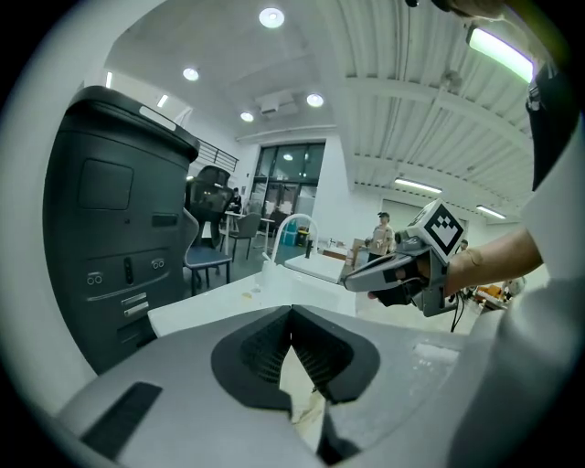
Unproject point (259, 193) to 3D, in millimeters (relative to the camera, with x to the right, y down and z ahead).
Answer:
(-1466, -1960, 6109)

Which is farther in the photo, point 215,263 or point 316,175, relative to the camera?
point 316,175

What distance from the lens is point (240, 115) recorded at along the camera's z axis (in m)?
4.331

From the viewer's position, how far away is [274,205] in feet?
19.067

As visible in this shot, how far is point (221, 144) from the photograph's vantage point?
5188 millimetres

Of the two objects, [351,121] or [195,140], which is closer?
[195,140]

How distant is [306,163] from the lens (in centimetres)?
524.2

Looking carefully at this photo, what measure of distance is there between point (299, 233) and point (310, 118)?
4223 millimetres

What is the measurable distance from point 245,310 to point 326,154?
18.326ft

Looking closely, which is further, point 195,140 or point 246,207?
point 246,207

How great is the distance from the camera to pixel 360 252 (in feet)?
12.351

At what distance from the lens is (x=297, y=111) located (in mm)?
3858

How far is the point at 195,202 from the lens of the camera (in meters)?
1.025

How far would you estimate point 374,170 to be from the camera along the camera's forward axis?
10.120 ft

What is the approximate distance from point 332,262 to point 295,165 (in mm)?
5221

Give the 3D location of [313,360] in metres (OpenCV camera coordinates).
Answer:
(0.016, 0.086, 0.076)

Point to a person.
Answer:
(382, 233)

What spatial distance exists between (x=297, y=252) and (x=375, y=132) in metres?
3.237
